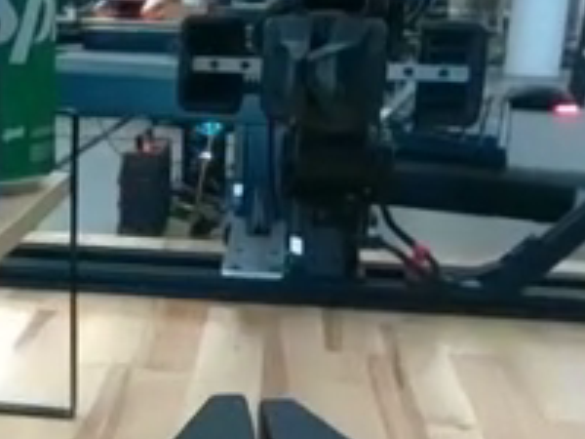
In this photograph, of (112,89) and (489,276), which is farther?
(112,89)

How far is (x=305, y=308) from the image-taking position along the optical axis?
0.76 metres

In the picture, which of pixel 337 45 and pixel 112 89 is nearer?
pixel 337 45

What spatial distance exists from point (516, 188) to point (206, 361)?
0.55 metres

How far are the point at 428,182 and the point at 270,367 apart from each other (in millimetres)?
494

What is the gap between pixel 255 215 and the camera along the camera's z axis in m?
0.93

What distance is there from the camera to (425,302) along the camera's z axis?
78.0 cm

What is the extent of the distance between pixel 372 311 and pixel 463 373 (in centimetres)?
12.4

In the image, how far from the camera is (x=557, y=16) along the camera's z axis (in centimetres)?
420.2

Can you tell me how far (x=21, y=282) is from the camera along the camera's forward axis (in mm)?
773

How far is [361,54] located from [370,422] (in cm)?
21.8

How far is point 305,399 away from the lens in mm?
595

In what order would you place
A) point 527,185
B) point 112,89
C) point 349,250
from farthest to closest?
point 112,89
point 527,185
point 349,250

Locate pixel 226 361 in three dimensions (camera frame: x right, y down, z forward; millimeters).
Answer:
(-46, 98, 648)

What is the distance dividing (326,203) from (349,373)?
0.17 metres

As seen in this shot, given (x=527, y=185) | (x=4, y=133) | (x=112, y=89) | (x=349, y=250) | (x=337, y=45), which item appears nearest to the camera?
(x=4, y=133)

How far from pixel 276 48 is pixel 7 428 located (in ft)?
0.91

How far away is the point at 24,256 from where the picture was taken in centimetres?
81.1

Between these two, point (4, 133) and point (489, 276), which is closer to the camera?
point (4, 133)

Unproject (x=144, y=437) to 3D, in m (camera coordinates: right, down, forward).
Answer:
(-0.084, 0.124, 0.527)

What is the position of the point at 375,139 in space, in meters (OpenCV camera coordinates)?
(0.060, -0.060, 0.737)

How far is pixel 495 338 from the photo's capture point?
729 millimetres

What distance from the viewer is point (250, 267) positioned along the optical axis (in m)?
0.78
